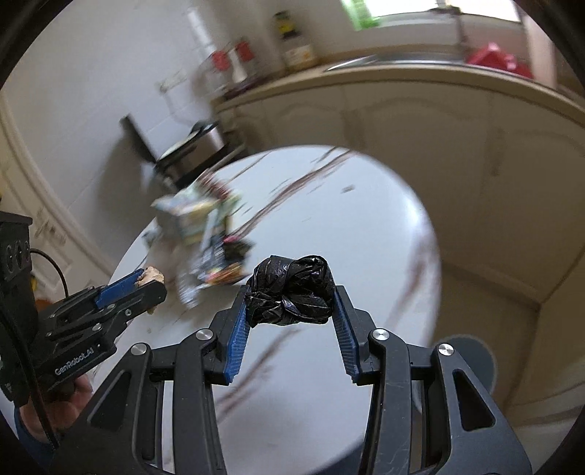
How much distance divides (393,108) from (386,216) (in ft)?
1.336

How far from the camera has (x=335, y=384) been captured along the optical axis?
0.418 ft

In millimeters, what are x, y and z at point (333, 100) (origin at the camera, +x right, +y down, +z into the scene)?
(125, -384, 550)

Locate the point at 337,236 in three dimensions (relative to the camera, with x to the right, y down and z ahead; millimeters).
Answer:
(47, 1, 218)

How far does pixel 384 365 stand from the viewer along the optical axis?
6.0 centimetres

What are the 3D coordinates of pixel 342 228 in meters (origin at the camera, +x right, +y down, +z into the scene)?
(0.053, -0.007, 0.223)

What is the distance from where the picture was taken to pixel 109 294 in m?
0.132

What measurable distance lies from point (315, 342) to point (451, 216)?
622 mm

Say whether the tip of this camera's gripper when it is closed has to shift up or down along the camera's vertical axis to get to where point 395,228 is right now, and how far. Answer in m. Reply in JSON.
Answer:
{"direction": "up", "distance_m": 0.043}

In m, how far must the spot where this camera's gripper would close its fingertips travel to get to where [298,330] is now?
0.055

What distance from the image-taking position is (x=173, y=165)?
798 millimetres

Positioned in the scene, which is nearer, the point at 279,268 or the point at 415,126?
the point at 279,268

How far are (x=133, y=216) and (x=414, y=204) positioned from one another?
3.957ft

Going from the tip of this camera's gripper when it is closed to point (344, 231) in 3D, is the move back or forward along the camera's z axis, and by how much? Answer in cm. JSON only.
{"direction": "forward", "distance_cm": 9.0}

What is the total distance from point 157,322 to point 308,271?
226mm

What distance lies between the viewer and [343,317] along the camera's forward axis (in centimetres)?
9.0

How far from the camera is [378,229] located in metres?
0.203

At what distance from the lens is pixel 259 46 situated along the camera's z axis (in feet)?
2.885

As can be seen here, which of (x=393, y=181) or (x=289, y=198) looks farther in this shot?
(x=289, y=198)

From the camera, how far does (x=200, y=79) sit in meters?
0.918

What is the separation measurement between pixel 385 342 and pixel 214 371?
6.1cm

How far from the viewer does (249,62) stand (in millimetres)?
923

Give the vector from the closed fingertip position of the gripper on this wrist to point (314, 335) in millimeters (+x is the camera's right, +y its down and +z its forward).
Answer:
(18, 40, 30)

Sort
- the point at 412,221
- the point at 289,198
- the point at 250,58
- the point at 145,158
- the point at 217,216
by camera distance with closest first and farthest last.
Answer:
the point at 412,221, the point at 217,216, the point at 289,198, the point at 145,158, the point at 250,58

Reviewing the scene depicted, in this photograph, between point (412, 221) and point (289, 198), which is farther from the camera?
point (289, 198)

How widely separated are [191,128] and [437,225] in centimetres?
118.8

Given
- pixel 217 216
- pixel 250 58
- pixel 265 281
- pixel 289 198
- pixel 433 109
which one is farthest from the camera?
pixel 250 58
